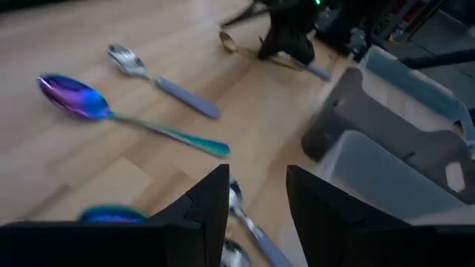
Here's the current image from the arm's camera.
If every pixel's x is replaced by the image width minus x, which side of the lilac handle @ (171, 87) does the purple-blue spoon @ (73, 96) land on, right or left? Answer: right
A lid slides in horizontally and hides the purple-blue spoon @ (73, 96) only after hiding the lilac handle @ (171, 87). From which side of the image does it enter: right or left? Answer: right
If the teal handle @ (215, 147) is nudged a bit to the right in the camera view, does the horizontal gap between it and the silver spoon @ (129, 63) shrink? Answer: no
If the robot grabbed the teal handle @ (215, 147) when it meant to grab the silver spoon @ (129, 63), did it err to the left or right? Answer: right
